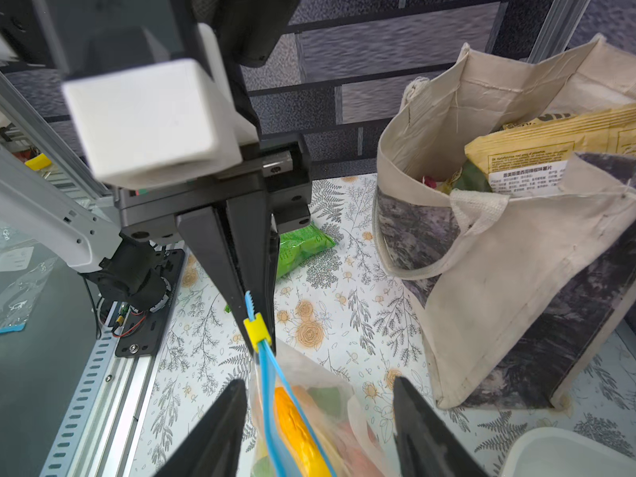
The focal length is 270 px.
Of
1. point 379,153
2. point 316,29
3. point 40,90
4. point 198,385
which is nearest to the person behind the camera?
point 379,153

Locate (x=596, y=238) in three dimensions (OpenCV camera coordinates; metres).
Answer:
(0.192, 0.000, 0.186)

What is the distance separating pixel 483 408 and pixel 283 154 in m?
0.407

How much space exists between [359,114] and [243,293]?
548 millimetres

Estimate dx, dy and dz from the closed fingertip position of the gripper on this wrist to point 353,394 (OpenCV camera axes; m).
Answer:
(0.051, 0.154, 0.280)

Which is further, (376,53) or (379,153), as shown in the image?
(376,53)

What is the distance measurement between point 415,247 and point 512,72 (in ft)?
0.665

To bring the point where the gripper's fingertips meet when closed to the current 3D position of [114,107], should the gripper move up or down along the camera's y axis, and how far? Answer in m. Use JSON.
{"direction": "up", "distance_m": 0.077}

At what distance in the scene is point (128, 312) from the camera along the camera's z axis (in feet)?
1.552

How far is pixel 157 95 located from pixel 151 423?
475 mm

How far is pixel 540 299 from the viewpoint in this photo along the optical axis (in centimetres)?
22.4

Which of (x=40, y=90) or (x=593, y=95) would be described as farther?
(x=40, y=90)

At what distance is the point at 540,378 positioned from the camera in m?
0.345

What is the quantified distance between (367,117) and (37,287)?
2.496 ft

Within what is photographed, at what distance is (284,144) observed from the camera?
0.469 ft

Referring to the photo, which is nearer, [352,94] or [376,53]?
[376,53]

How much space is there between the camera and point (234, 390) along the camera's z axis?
0.084 m

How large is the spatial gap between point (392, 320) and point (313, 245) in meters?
0.180

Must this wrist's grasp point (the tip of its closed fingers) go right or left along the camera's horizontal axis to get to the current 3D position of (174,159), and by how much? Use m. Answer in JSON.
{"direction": "left", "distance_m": 0.032}

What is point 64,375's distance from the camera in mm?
430

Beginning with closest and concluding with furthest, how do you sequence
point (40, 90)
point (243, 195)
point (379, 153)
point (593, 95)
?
point (243, 195) < point (379, 153) < point (593, 95) < point (40, 90)

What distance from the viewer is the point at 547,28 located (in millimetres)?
468

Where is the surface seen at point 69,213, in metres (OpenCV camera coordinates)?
(-0.310, -0.029, 0.329)

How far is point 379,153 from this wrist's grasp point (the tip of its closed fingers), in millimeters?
212

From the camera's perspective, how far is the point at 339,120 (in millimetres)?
595

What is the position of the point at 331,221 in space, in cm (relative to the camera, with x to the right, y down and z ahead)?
(2.9, -3.4, 57.2)

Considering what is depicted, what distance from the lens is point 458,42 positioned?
0.492 metres
